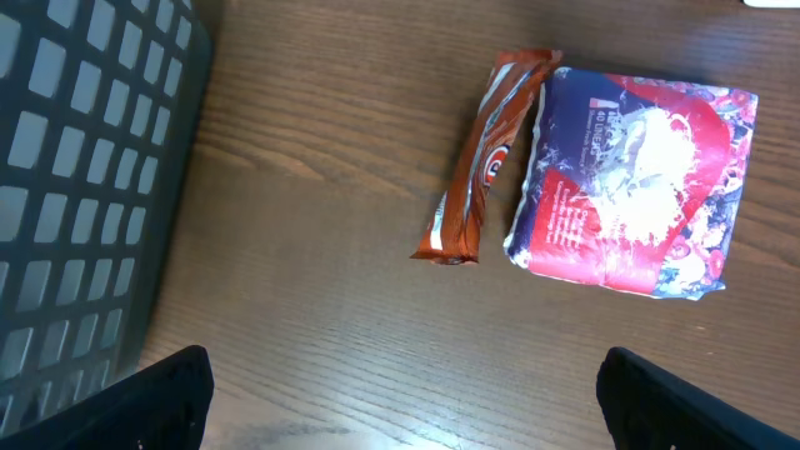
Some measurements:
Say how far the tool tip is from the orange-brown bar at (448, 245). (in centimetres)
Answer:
17.7cm.
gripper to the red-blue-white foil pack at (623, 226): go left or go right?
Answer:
Right.
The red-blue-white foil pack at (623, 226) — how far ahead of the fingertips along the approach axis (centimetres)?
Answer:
14.5cm.
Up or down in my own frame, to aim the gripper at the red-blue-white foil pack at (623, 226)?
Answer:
Down.
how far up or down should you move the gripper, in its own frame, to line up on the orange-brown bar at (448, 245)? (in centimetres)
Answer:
Down by 5.7cm.
